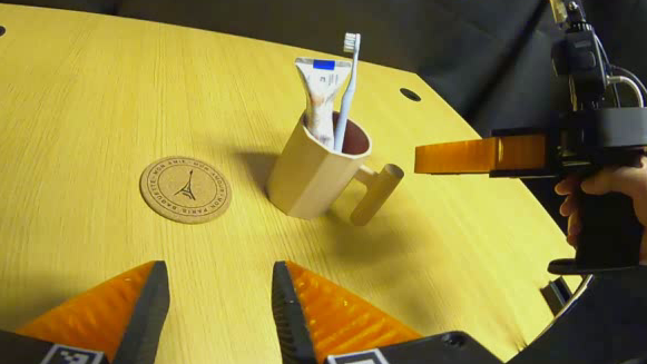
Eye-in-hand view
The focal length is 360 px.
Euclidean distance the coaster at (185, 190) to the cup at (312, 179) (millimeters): 120
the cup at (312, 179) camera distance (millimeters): 330
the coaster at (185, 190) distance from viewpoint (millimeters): 319
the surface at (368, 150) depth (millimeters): 331
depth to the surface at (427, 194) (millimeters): 497
